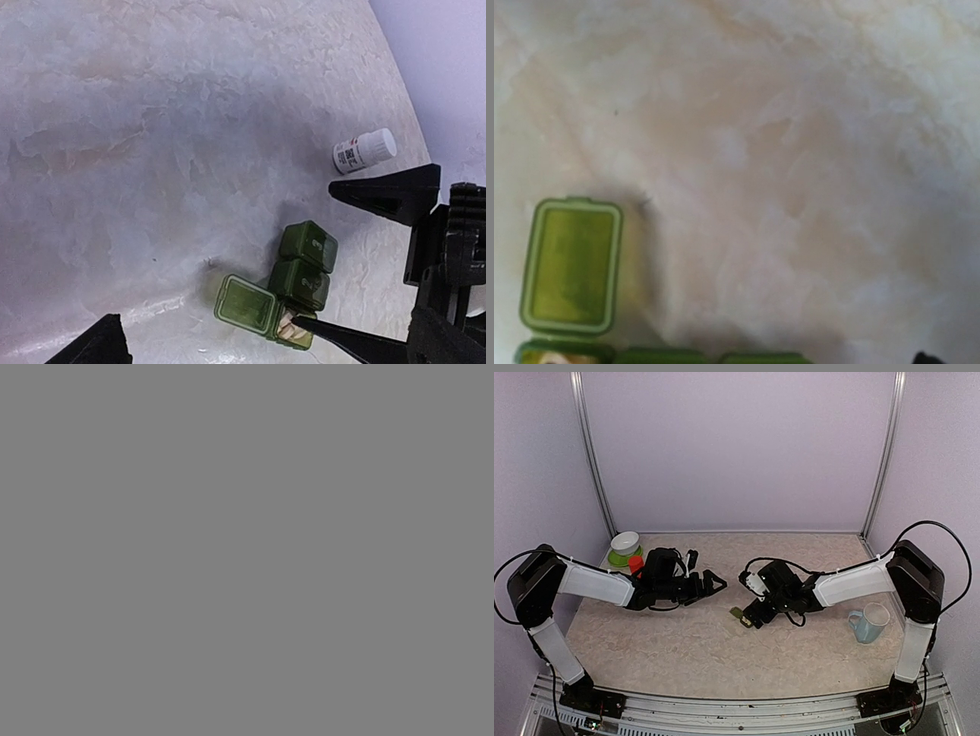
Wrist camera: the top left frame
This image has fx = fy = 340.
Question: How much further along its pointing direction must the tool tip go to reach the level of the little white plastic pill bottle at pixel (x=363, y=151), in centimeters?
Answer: 22.2 cm.

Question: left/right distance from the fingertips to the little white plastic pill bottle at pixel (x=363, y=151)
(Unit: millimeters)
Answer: 95 mm right.

